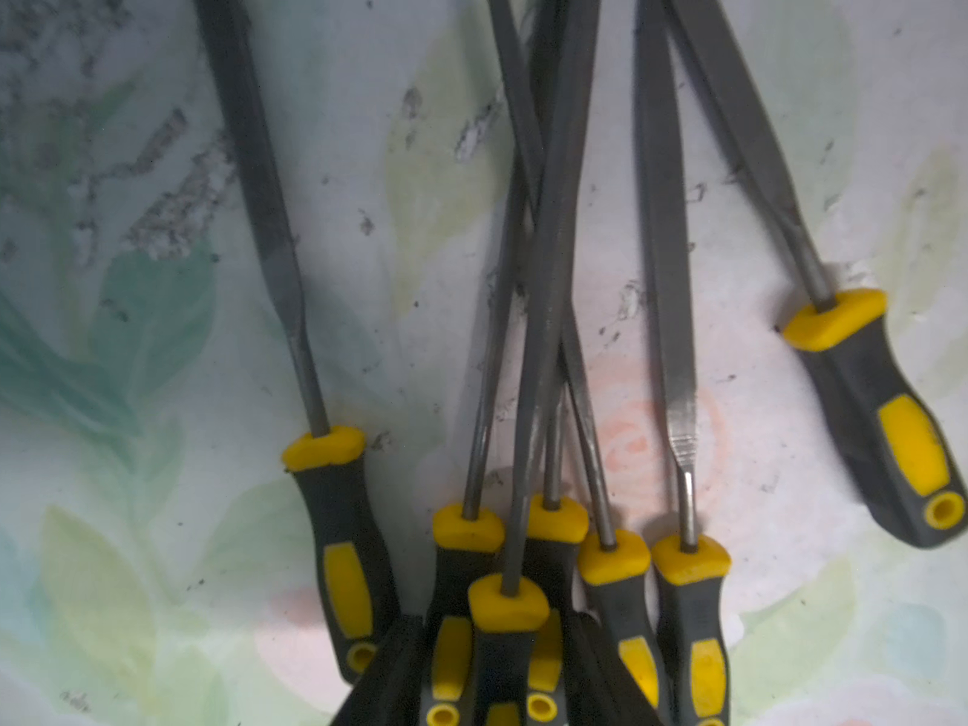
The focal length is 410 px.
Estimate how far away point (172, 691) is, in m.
0.11
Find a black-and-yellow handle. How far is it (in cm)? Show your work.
Position in the image: (886, 432)
Endpoints: (831, 309), (943, 543)
Apparent span = √((943 − 831)² + (543 − 309)²) = 259 px
Real span ≈ 5.6 cm
Depth = focal length × real span ÷ apparent span = 410 × 5.6 ÷ 259 = 8.9 cm
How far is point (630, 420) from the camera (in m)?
0.10
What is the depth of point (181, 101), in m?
0.07
